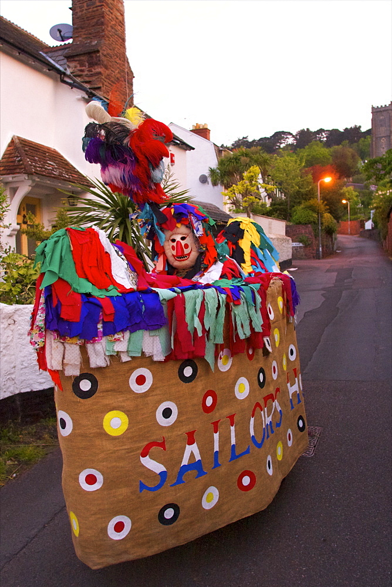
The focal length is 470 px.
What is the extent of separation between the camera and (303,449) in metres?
3.33

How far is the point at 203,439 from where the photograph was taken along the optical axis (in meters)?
2.28

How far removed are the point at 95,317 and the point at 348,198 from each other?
211ft

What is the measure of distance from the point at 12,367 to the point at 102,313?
8.58ft

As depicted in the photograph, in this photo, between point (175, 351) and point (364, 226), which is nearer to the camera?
point (175, 351)

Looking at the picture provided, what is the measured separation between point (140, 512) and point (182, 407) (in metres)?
0.49

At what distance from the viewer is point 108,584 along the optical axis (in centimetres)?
239

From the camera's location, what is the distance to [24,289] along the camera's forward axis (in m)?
4.75

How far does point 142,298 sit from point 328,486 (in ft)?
6.99

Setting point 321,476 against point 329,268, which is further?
point 329,268

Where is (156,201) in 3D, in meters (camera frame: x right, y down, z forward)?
(-0.23, -0.54, 2.75)

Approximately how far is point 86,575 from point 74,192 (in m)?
8.96

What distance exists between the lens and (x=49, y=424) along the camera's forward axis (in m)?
4.40

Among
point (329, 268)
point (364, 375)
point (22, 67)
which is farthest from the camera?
point (329, 268)

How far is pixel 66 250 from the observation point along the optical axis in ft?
6.47

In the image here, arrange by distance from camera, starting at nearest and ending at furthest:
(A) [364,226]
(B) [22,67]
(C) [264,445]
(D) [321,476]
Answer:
(C) [264,445]
(D) [321,476]
(B) [22,67]
(A) [364,226]

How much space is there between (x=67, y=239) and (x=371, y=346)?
20.6 feet

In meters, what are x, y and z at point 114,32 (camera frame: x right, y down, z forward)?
(-2.00, -6.38, 11.39)

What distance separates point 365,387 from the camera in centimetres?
531

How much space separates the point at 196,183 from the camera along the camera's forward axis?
28922mm

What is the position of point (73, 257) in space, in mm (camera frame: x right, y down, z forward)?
(-520, -153, 1971)

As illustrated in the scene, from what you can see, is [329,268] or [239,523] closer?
[239,523]

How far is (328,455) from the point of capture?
12.2ft
